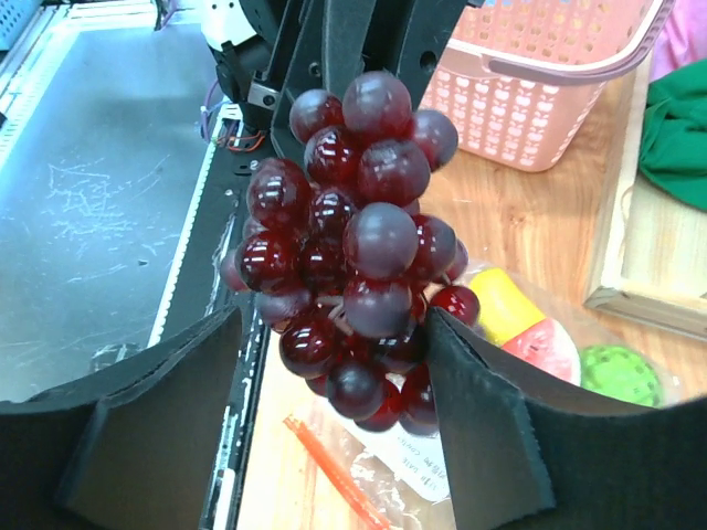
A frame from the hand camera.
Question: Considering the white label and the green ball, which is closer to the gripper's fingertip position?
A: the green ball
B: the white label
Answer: B

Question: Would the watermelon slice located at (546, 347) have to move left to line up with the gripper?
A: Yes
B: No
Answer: A

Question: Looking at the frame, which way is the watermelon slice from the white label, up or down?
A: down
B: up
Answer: B

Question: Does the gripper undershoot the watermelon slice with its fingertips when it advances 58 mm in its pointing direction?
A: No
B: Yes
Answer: B

